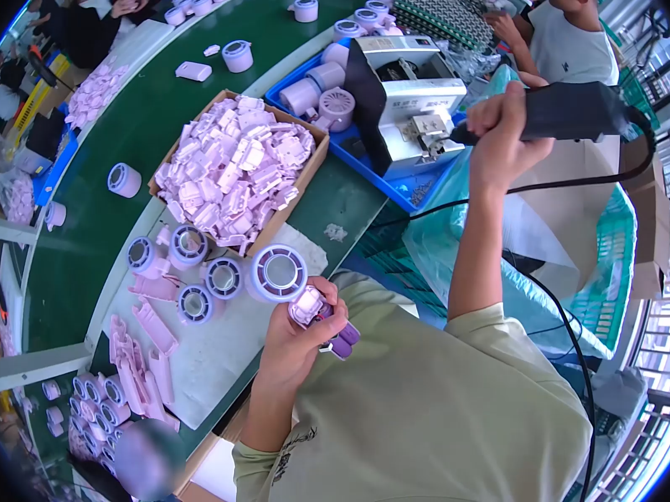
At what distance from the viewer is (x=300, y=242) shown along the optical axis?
372 millimetres

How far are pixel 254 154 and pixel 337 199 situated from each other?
0.151 m

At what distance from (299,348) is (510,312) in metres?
0.369

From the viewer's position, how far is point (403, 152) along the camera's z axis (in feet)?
1.022

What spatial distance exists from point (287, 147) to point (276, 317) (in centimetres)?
21.0

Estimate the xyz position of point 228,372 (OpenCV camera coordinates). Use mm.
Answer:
(-167, 192, 347)

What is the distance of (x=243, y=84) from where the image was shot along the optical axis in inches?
17.28

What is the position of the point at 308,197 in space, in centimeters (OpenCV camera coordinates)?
(-4.1, -8.2, 38.7)

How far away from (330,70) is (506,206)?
22.44 inches

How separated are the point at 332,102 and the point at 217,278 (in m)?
0.303

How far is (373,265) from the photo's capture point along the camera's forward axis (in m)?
1.114

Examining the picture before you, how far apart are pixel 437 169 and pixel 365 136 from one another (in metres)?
0.135

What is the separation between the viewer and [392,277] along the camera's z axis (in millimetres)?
1144

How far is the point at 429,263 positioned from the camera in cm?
46.3

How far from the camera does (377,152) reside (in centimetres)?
34.9

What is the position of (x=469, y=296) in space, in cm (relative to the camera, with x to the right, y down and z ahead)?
(16.6, 5.7, 28.4)

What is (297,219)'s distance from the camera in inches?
14.98

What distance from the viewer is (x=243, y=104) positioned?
31.6cm
